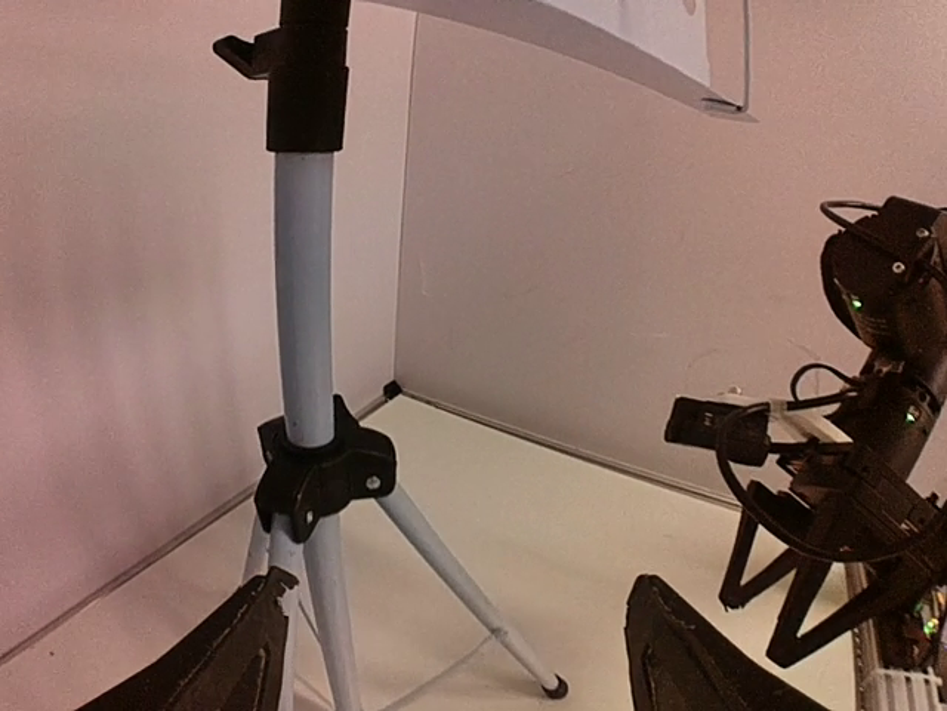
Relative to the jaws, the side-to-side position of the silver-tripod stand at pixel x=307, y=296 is 0.050m left.
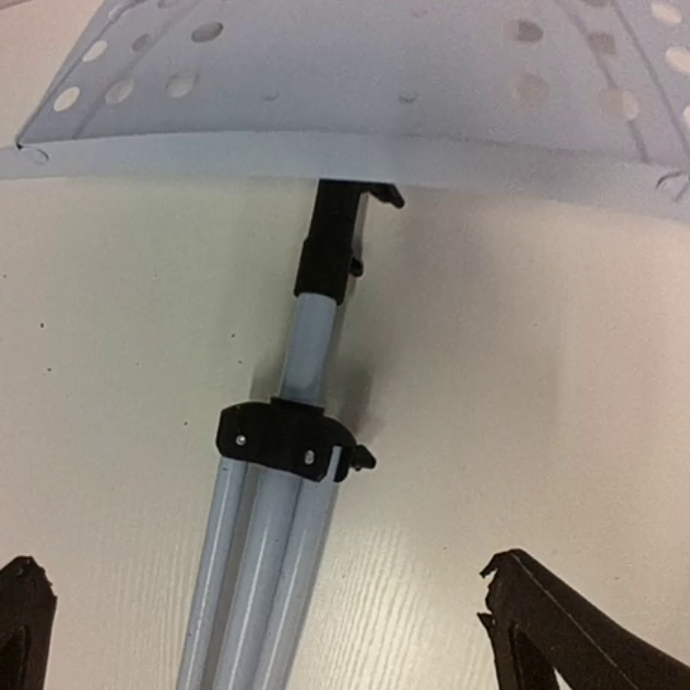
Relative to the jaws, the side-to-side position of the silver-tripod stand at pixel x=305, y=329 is 0.018m right.
